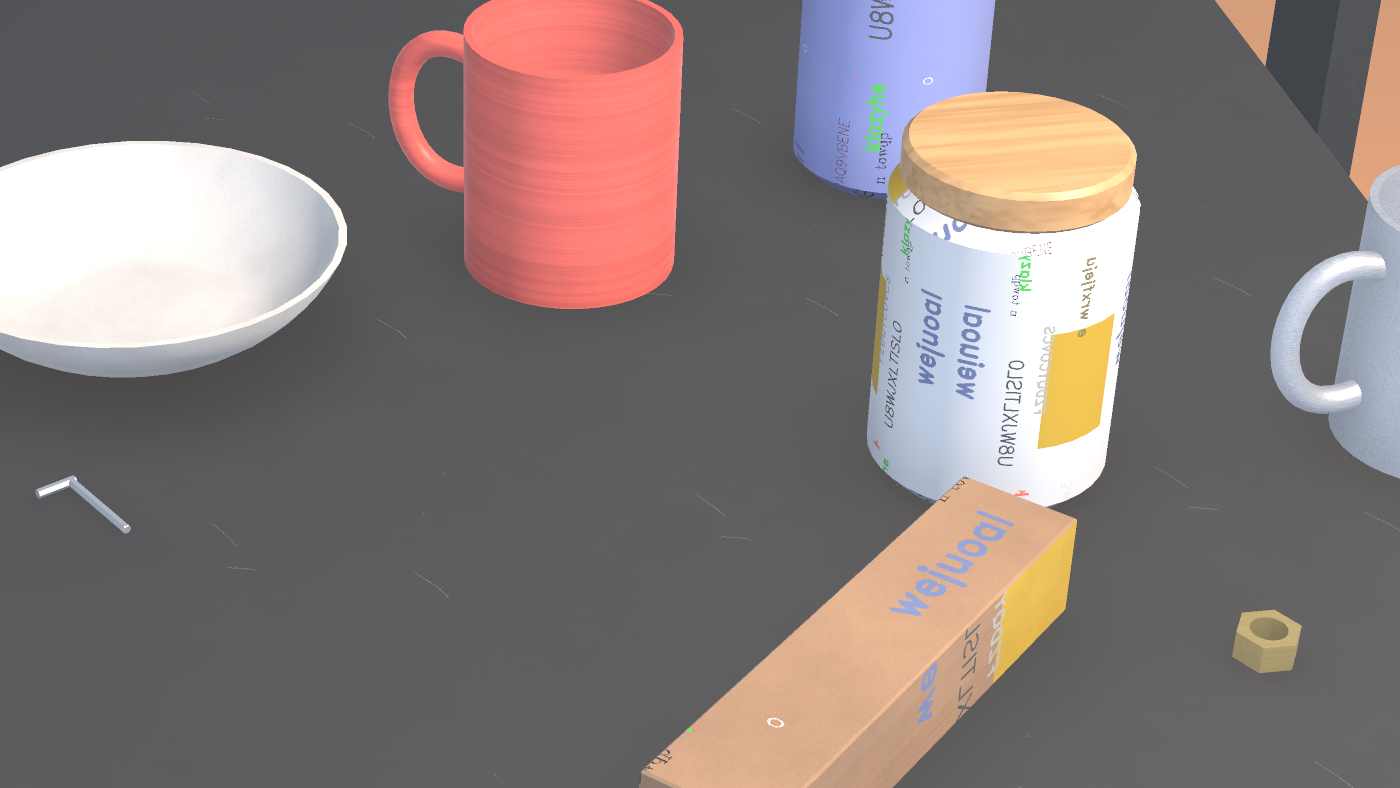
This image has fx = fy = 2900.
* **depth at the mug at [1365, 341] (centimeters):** 101.5
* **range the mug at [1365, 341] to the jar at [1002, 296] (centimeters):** 15.4
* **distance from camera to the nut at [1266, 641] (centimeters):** 92.1
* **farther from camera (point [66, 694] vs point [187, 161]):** point [187, 161]
